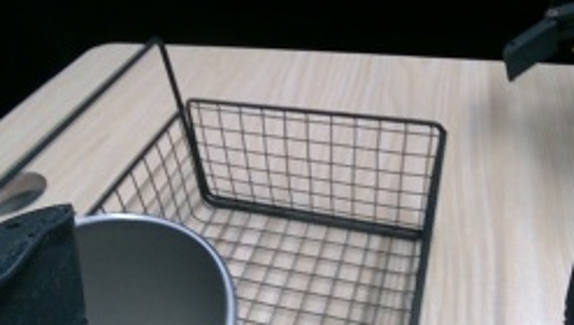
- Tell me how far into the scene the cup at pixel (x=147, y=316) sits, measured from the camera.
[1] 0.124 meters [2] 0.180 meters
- [2]
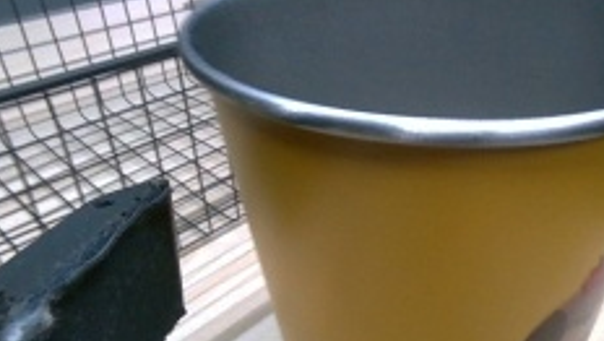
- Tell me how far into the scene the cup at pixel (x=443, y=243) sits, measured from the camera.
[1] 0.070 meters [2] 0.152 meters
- [1]
